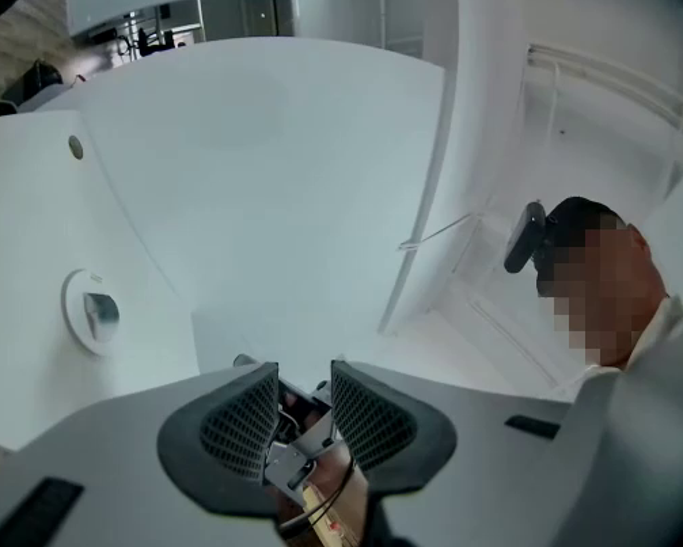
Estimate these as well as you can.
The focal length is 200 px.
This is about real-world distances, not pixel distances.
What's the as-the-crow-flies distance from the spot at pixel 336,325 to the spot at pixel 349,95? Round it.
Roughly 146 cm.

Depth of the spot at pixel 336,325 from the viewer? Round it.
161 cm from the camera.

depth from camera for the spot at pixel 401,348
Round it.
It's about 240 cm away.

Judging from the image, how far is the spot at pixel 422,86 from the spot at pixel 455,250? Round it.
Straight line: 166 cm.

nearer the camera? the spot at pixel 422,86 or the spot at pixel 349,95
The spot at pixel 349,95 sits closer.

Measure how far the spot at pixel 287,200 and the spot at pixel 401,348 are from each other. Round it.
It's about 225 cm.

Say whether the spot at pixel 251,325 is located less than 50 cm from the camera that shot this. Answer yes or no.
no

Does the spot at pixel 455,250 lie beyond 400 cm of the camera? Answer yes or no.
no

